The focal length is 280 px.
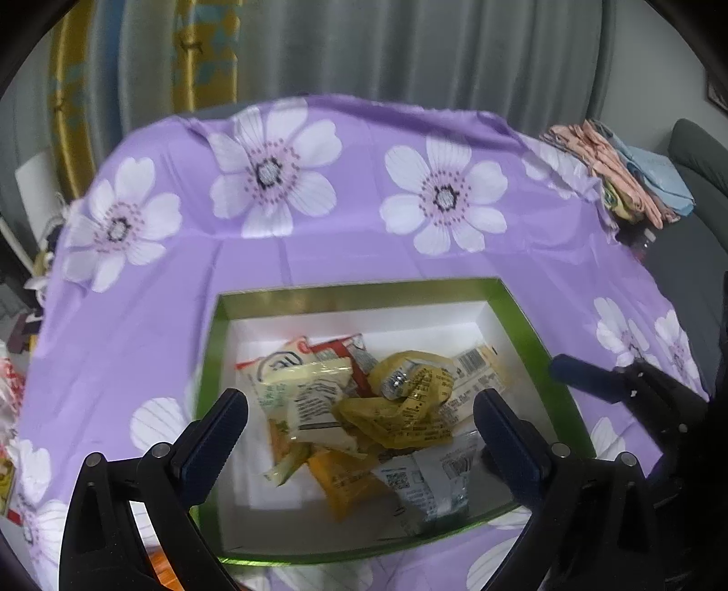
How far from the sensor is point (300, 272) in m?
0.345

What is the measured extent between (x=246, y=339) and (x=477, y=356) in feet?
0.739

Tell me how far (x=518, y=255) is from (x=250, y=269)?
41.8 cm

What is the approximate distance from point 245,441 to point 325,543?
10.5 centimetres

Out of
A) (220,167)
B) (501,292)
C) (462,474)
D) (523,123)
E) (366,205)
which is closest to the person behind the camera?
(462,474)

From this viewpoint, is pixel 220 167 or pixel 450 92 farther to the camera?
pixel 450 92

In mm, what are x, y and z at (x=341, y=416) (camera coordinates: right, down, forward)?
(-13, 67, 169)

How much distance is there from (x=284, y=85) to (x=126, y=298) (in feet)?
2.344

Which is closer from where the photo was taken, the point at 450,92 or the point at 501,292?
the point at 501,292

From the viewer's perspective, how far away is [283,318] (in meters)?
0.247

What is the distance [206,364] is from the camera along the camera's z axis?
0.174 metres

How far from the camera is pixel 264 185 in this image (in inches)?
15.27

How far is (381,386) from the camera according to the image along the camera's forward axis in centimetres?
19.2

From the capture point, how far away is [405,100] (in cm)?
71.9

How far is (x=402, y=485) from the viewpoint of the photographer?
5.55 inches

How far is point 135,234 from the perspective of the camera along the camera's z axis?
347mm

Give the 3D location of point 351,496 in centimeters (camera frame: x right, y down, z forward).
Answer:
(-0.7, 12.5, 15.9)

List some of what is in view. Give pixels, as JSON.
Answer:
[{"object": "purple cloth", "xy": [319, 278]}]
